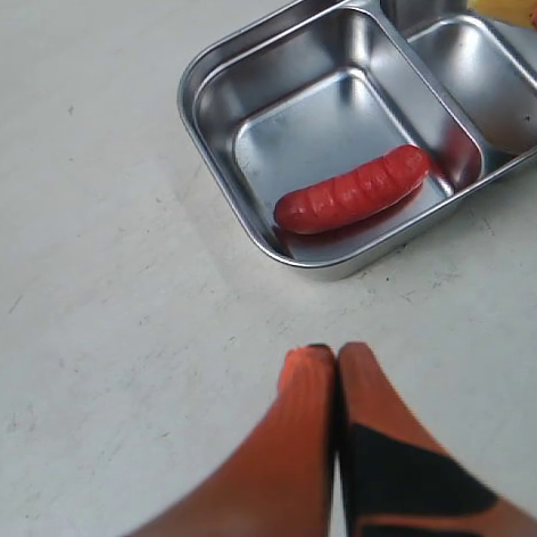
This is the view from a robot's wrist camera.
> To pick up the sausage at pixel 332,204, how wide is it across?
Looks like 0.029m.
> Can you estimate how far the shiny tray at pixel 343,76 is from the sausage at pixel 332,204?
Looks like 0.105m.
> distance camera the sausage at pixel 332,204
About 0.312m.
> how long is the sausage at pixel 332,204 actually, not in the image
I make the sausage at pixel 332,204 about 0.095m.
